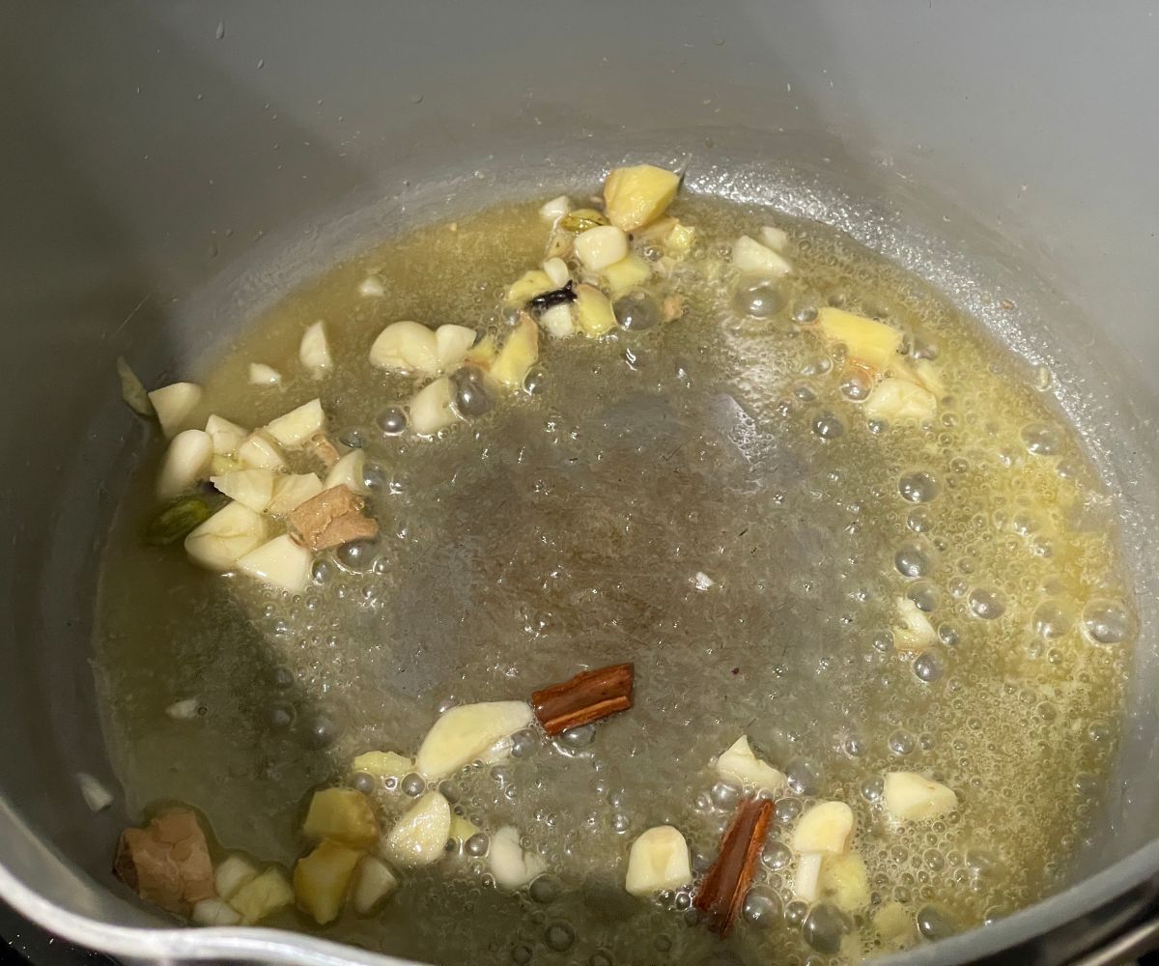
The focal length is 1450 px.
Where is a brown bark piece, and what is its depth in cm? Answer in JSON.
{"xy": [734, 866], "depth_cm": 24.3}
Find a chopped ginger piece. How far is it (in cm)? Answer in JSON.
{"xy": [860, 336], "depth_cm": 28.7}
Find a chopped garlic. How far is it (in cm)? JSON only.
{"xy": [468, 735], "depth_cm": 25.2}
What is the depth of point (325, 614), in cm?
26.6
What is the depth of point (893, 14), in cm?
26.9
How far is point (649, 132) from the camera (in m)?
0.307
